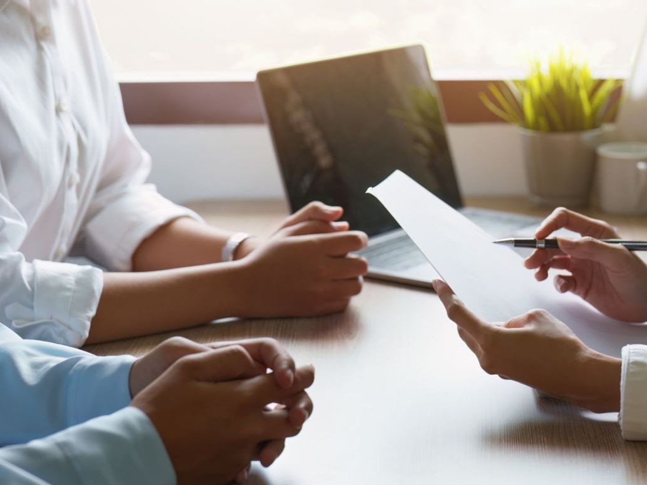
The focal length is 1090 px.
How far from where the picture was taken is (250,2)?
7.12 feet

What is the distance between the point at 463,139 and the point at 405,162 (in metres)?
0.32

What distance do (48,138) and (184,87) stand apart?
64cm

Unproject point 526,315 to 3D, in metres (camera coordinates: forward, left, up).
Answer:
(1.03, -0.20, -0.07)

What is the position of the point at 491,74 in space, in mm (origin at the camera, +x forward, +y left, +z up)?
(2015, -312, 313)

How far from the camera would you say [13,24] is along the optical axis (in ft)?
4.62

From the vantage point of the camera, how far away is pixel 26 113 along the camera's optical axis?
4.49ft

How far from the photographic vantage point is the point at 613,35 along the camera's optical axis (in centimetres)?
206

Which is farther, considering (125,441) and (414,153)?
(414,153)

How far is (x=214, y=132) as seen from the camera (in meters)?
2.03

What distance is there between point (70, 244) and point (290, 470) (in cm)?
79

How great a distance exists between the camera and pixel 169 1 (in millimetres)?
2175

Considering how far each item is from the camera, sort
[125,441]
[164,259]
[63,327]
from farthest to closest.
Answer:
1. [164,259]
2. [63,327]
3. [125,441]

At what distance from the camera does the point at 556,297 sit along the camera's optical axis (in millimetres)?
1225

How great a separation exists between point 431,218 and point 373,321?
0.46 ft

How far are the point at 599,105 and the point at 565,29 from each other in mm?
326

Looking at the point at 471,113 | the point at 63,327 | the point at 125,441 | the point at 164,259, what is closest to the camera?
the point at 125,441

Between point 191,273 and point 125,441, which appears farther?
point 191,273

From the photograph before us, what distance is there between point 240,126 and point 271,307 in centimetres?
79

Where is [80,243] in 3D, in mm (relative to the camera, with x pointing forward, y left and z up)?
(1662, 361, -2)

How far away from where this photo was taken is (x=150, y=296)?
126 centimetres

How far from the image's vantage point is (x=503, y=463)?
88 cm

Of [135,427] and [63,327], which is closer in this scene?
[135,427]
